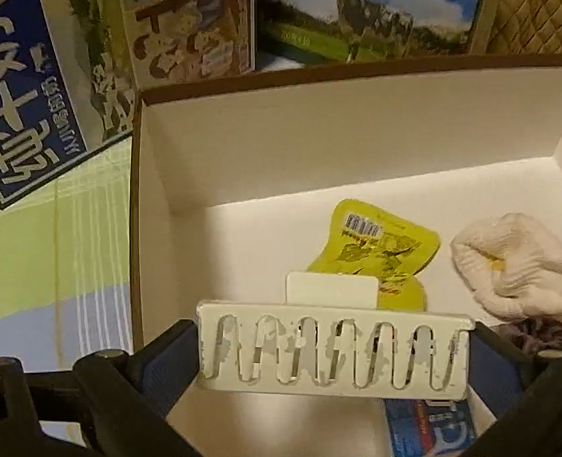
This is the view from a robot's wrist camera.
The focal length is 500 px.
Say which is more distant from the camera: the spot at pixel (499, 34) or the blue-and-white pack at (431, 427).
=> the spot at pixel (499, 34)
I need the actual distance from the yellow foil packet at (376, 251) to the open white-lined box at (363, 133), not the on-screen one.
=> about 85 mm
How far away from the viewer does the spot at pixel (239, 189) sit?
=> about 372 mm
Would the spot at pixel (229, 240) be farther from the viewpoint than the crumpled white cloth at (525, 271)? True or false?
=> true
